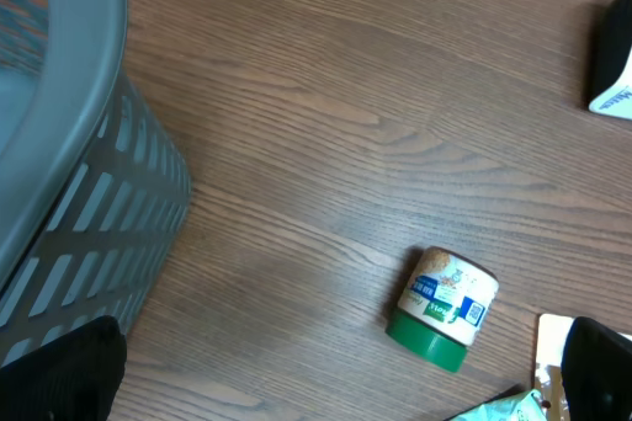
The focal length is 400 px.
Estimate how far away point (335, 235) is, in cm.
37.4
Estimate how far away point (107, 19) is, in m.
0.10
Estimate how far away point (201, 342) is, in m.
0.36
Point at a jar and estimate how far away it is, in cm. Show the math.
Position in the image: (451, 289)
Endpoints: (419, 354), (466, 260)
Apparent size = sqrt((466 - 419)**2 + (354 - 260)**2) = 105 px
Real size ~ 8.2 cm
Depth = focal length * real size / apparent size = 400 * 8.2 / 105 = 31.2 cm
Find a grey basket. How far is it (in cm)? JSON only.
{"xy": [57, 139], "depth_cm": 9.7}
